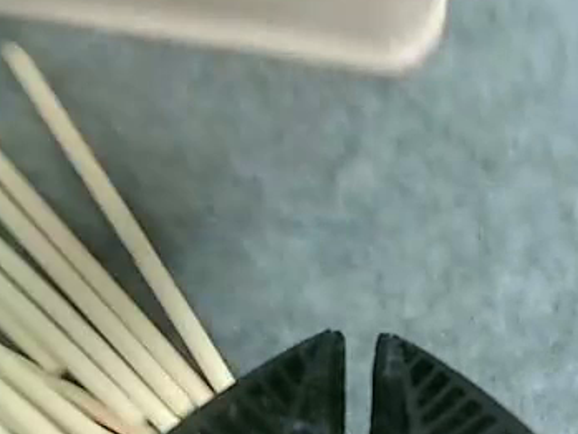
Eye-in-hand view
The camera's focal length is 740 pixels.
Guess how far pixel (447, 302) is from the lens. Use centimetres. about 20.2 cm
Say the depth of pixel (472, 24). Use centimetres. about 21.5 cm
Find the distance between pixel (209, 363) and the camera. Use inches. about 7.9 in
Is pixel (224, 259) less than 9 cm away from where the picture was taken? nope
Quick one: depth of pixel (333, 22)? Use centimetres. about 19.7 cm
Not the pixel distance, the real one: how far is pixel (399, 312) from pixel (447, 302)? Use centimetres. about 1.4 cm
